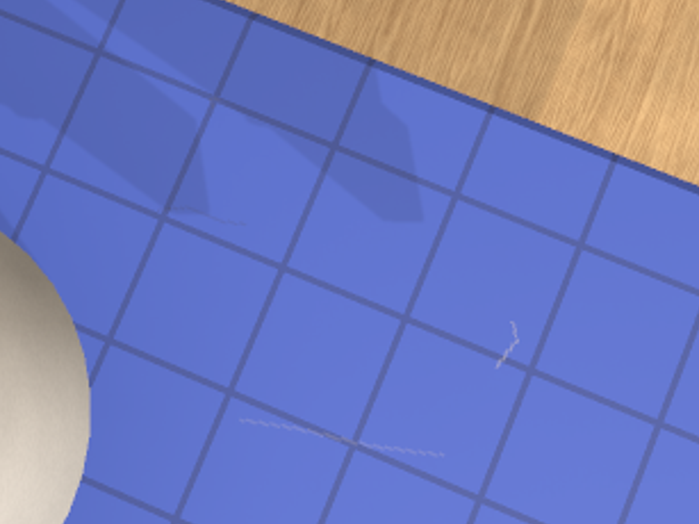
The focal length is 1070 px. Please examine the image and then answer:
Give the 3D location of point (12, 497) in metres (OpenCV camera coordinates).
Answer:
(-0.049, 0.034, 0.161)

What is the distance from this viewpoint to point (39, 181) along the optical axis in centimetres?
19.6

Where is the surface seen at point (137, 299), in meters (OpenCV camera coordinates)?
(-0.037, 0.007, 0.192)

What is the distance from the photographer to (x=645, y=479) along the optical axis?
181 millimetres

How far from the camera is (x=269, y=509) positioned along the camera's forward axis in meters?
0.187

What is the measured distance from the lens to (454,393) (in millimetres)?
185

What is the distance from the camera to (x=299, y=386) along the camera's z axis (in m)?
0.188

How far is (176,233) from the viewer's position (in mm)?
193

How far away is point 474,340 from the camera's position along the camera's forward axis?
0.186m

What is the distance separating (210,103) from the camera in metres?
0.194

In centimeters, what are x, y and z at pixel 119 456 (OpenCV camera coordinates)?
(-4.0, 3.4, 19.0)

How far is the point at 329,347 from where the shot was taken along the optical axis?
18.8cm
